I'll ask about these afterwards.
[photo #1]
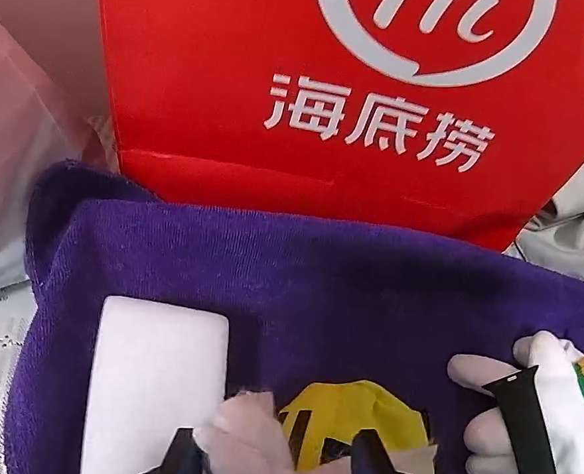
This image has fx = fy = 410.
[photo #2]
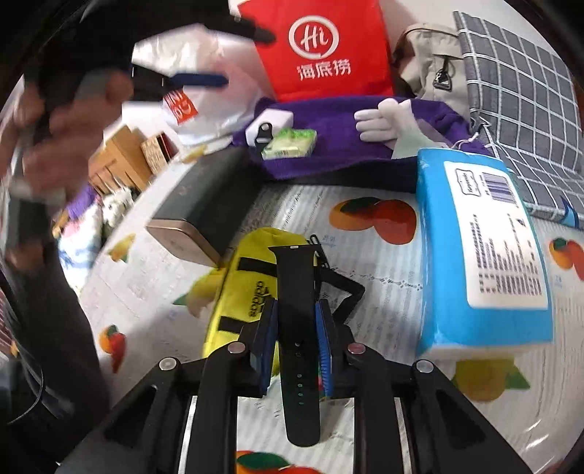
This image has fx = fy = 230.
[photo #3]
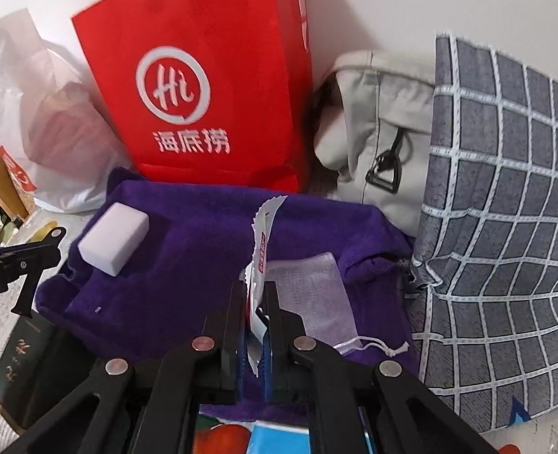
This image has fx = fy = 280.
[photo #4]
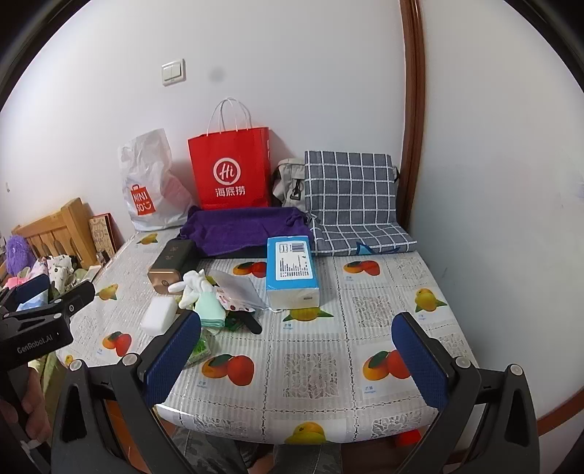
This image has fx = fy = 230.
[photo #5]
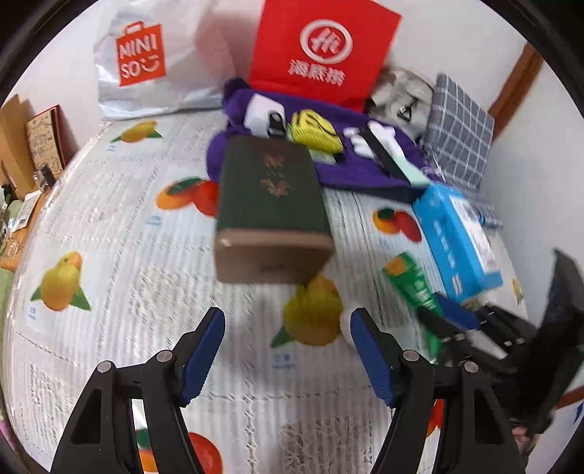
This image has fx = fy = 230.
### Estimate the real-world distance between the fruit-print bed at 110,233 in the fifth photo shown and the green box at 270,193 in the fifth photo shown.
Just about 16.6 cm.

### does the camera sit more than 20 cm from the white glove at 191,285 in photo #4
Yes.

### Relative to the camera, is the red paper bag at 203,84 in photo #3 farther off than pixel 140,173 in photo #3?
No.

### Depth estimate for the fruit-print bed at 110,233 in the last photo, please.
16.9 cm, roughly.

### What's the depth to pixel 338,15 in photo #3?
Looks like 24.1 cm.

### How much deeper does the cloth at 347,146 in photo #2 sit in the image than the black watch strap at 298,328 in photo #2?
I'd say 16.2 cm.

